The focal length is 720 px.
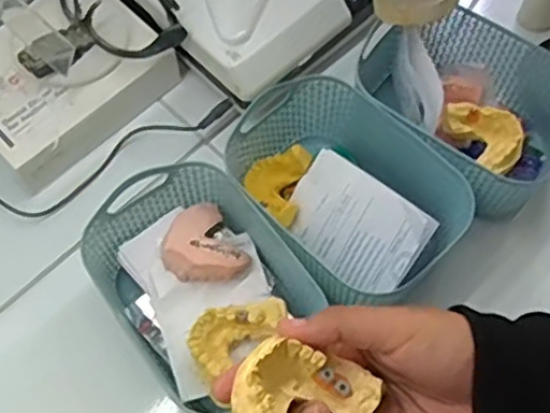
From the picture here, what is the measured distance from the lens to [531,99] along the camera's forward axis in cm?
58.5

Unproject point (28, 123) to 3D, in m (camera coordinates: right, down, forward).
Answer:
(-0.194, -0.066, 0.559)

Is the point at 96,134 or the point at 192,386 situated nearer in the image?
the point at 192,386

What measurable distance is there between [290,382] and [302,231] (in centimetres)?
22.8

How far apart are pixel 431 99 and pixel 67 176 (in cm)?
29.5

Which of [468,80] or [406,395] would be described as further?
[468,80]

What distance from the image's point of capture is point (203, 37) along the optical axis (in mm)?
567

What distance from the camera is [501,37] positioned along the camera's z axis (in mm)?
560

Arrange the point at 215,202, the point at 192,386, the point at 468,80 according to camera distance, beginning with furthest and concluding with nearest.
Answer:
the point at 468,80 → the point at 215,202 → the point at 192,386

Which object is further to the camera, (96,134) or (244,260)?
(96,134)

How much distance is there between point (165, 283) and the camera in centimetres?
51.1

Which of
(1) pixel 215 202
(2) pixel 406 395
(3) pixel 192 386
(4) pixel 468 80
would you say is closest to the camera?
(2) pixel 406 395

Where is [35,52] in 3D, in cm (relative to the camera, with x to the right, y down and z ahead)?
(-18.6, -12.0, 55.2)

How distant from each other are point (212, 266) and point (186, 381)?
0.08 m

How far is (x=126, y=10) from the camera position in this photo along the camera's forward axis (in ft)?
1.98

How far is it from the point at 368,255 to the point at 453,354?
20.8cm

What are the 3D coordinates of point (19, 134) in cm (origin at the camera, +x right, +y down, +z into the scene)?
(-19.9, -5.6, 55.5)

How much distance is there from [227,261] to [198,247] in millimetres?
22

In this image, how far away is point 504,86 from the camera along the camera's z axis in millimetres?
593

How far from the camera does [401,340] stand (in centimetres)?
31.7

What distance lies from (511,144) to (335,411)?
29.5 centimetres

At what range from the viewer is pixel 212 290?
0.51 meters

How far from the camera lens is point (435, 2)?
0.51m
